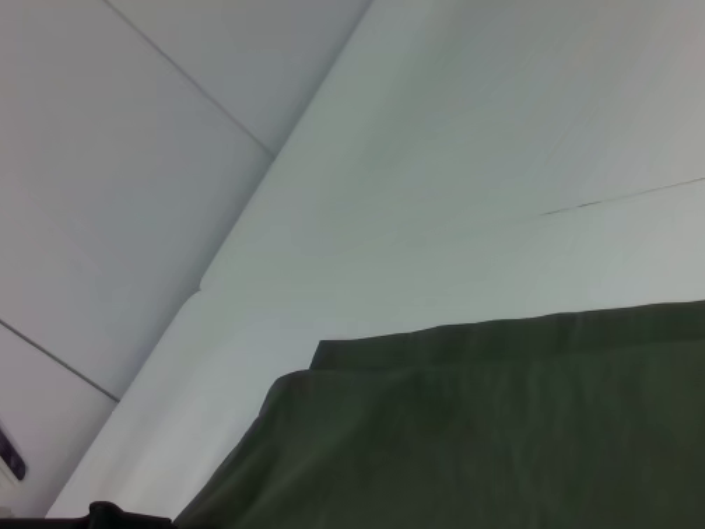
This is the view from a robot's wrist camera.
Input: Report the depth value at the surface at (606, 412). Answer in cm. Return JSON.
Output: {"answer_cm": 42.8}
Input: What's the camera's distance to the surface at (375, 473) (cm)? Return JSON.
Output: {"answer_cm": 53.5}
Input: If you stretched a string from the surface at (168, 97) straight to the surface at (326, 272), how long would it be (cm)? Return JSON.
Output: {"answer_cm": 41.7}
Input: The surface at (168, 97) — depth (cm)? Return JSON.
Output: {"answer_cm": 107.8}
Input: Who's farther from the camera here, the surface at (462, 375) or the surface at (321, 256)? Return JSON.
Output: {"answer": "surface at (321, 256)"}
Input: Camera distance of the surface at (326, 272) (cm)? Return JSON.
Output: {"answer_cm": 79.2}
Input: Along the viewing direction, how far away is the surface at (307, 42) (cm)? Return JSON.
Output: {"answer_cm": 120.4}
Input: If you measured straight from the surface at (375, 473) to the surface at (462, 375) with a ruler, what would you get (cm)? Return JSON.
Output: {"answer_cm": 8.2}
